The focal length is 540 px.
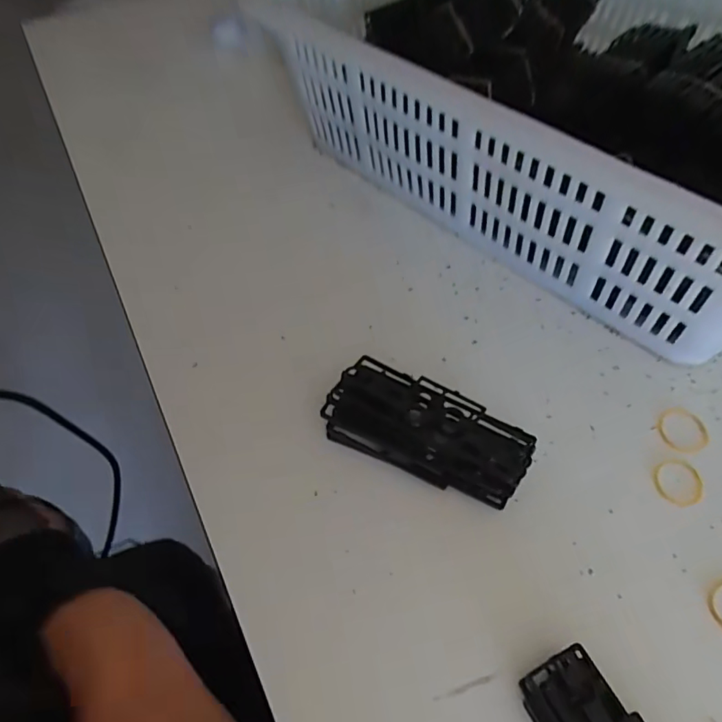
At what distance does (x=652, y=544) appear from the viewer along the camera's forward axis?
31.3 centimetres

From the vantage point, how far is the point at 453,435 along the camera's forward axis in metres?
0.333

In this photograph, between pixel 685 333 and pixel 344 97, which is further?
pixel 344 97

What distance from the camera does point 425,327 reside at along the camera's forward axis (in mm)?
409

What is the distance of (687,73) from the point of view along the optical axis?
435mm

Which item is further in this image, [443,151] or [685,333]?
[443,151]

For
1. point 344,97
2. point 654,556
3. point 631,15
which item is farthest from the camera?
point 631,15

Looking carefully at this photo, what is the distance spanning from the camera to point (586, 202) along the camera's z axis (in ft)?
1.121

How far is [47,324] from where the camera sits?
1.329 meters

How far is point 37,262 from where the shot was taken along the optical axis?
48.22 inches

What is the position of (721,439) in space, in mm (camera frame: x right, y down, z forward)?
(237, 52, 354)

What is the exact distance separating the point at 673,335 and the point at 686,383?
0.040 meters

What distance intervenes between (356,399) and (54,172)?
0.956 m

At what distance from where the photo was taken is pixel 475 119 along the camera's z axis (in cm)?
35.8

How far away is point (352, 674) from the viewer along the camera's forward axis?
338 mm

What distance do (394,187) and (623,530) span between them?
1.120ft

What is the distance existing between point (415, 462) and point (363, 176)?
1.021 ft

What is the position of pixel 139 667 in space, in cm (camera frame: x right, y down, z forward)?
(-9.8, 13.6, 23.8)

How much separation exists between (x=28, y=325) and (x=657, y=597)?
4.780 ft

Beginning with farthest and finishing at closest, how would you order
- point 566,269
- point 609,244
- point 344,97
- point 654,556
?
point 344,97 → point 566,269 → point 609,244 → point 654,556

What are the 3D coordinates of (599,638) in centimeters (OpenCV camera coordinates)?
(13.3, 15.5, 30.1)

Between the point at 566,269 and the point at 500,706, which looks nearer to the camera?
the point at 500,706

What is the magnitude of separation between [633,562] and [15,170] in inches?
48.11
